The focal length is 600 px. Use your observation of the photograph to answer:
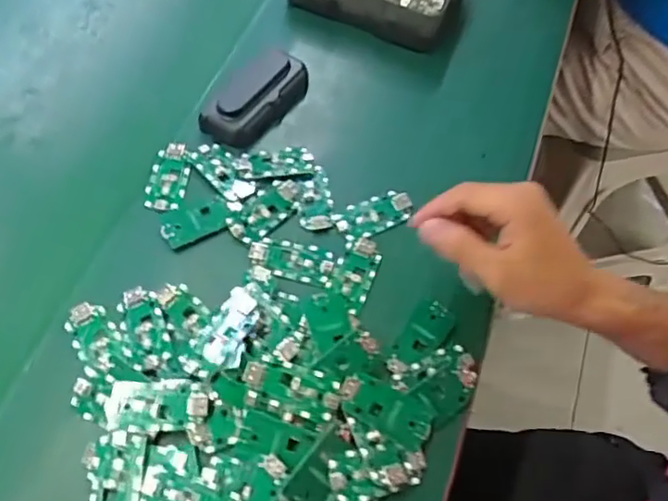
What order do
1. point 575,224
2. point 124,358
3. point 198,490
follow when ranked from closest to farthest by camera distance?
point 198,490
point 124,358
point 575,224

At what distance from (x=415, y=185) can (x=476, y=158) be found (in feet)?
0.27

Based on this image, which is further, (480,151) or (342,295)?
(480,151)

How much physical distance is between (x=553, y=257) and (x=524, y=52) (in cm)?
30.4

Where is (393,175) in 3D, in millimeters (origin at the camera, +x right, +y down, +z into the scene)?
(76, -96, 761)

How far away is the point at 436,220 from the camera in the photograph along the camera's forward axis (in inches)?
15.73

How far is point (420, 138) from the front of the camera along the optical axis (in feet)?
2.33

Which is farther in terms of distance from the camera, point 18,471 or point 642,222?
point 642,222

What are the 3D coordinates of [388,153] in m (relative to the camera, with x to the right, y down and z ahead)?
(0.066, -0.118, 0.731)

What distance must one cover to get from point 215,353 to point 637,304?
28.1cm

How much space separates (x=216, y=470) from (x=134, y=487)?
0.165ft

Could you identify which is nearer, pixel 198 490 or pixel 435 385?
pixel 198 490

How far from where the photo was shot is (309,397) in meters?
0.40

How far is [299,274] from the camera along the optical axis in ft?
1.51

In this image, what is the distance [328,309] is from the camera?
17.36 inches

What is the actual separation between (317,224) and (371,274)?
60 millimetres

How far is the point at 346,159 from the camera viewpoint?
0.74 m

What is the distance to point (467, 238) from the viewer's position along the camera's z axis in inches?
15.46

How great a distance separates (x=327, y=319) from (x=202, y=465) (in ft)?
0.42

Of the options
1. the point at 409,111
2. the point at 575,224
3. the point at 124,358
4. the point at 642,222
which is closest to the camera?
the point at 124,358

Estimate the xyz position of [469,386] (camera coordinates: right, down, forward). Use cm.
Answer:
(9.5, 9.5, 41.8)

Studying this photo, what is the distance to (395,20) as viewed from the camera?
57.7 cm

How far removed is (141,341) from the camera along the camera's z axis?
42.0 cm
